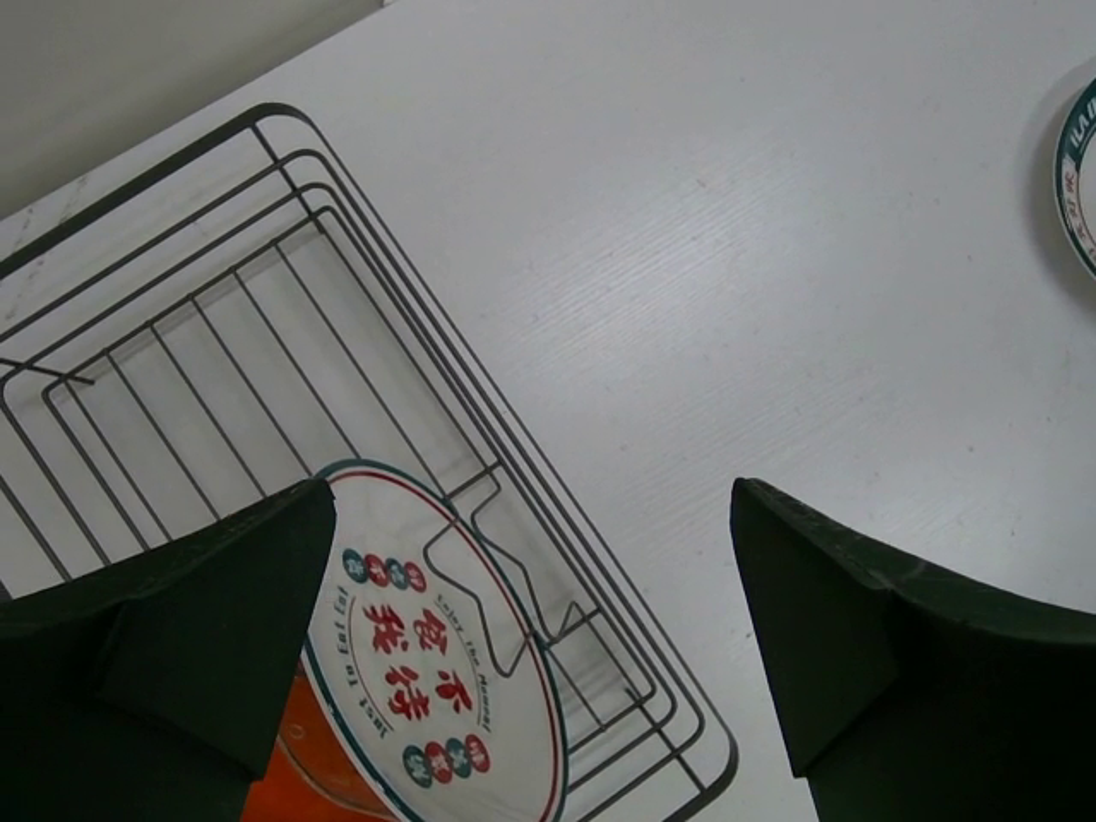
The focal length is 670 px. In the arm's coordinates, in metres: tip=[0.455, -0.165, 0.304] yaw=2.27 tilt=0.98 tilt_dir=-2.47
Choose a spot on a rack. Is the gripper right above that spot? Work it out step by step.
Rack: at (514, 446)
Going straight down, the gripper lands at: (527, 487)
Gap right in the picture ≈ -0.009 m
Gap up in the picture ≈ 0.027 m
Picture right, in the arm's axes = (cos(yaw), sin(yaw)) = (cos(2.27), sin(2.27)) = (-0.644, 0.765)
Picture up, in the arm's axes = (-sin(yaw), cos(yaw)) = (-0.765, -0.644)
Move = gap right · picture right + gap up · picture up = -0.009 · (-0.644, 0.765) + 0.027 · (-0.765, -0.644) = (-0.015, -0.024) m
New position = tip + move = (0.455, -0.165) + (-0.015, -0.024) = (0.440, -0.189) m
Distance to move = √((-0.015)² + (-0.024)²) = 0.028 m
Lined up (within 0.02 m)? 0.028 ≥ 0.02, so no
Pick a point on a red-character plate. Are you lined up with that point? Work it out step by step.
Red-character plate: at (428, 668)
Going straight down, the gripper lands at: (527, 487)
Gap right in the picture ≈ -0.048 m
Gap up in the picture ≈ -0.086 m
Picture right, in the arm's axes = (cos(yaw), sin(yaw)) = (cos(2.27), sin(2.27)) = (-0.644, 0.765)
Picture up, in the arm's axes = (-sin(yaw), cos(yaw)) = (-0.765, -0.644)
Move = gap right · picture right + gap up · picture up = -0.048 · (-0.644, 0.765) + (-0.086) · (-0.765, -0.644) = (0.097, 0.019) m
New position = tip + move = (0.455, -0.165) + (0.097, 0.019) = (0.552, -0.146) m
Distance to move = √(0.097² + 0.019²) = 0.099 m
Lined up (within 0.02 m)? 0.099 ≥ 0.02, so no
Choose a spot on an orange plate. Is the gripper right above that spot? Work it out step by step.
Orange plate: at (300, 780)
Going straight down, the gripper lands at: (527, 487)
Gap right in the picture ≈ -0.100 m
Gap up in the picture ≈ -0.126 m
Picture right, in the arm's axes = (cos(yaw), sin(yaw)) = (cos(2.27), sin(2.27)) = (-0.644, 0.765)
Picture up, in the arm's axes = (-sin(yaw), cos(yaw)) = (-0.765, -0.644)
Move = gap right · picture right + gap up · picture up = -0.100 · (-0.644, 0.765) + (-0.126) · (-0.765, -0.644) = (0.161, 0.005) m
New position = tip + move = (0.455, -0.165) + (0.161, 0.005) = (0.616, -0.160) m
Distance to move = √(0.161² + 0.005²) = 0.161 m
Lined up (within 0.02 m)? 0.161 ≥ 0.02, so no
